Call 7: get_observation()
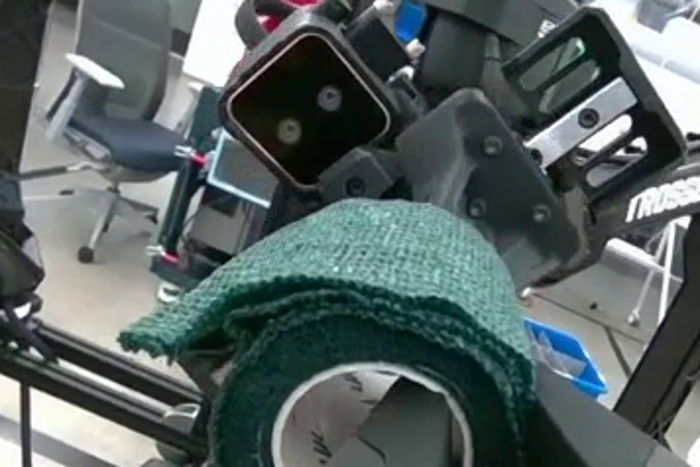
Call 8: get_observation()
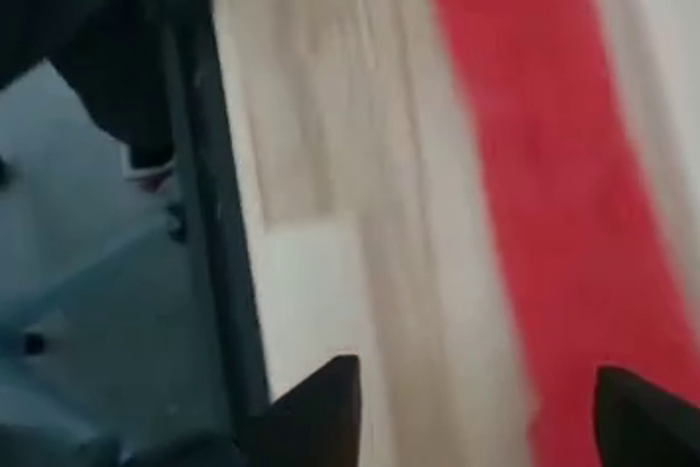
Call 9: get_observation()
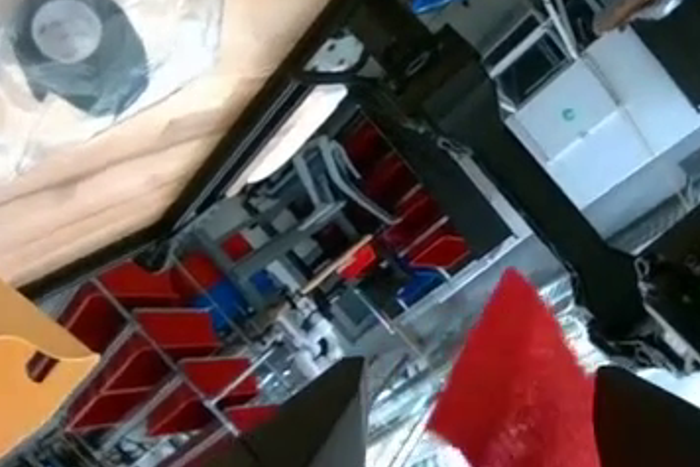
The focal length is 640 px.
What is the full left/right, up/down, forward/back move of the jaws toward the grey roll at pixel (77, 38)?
7.9 inches left, then 2.2 inches up, then 10.7 inches forward
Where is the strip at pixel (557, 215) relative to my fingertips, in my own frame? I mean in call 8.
1.2 inches right, then 0.2 inches up, then 3.8 inches forward
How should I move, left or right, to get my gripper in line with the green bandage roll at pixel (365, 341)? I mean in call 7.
left
